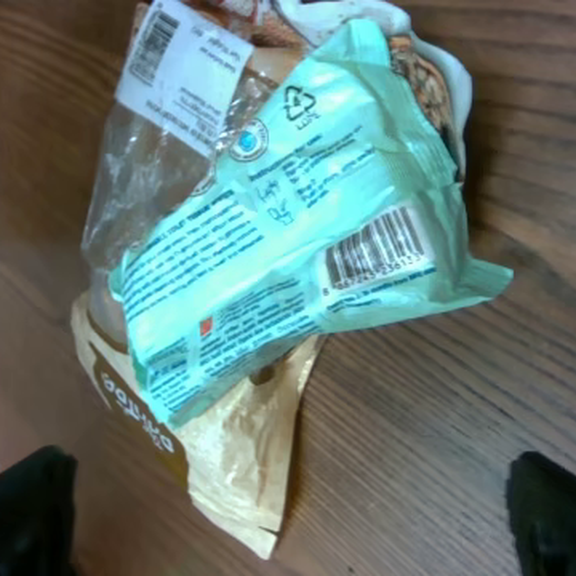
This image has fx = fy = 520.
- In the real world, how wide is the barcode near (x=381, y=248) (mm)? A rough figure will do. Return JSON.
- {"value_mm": 13}
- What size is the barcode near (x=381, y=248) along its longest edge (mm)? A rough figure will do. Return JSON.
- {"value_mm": 24}
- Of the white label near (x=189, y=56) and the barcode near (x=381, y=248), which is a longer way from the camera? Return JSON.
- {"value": "white label"}
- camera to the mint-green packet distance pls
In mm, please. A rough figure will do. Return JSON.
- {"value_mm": 141}
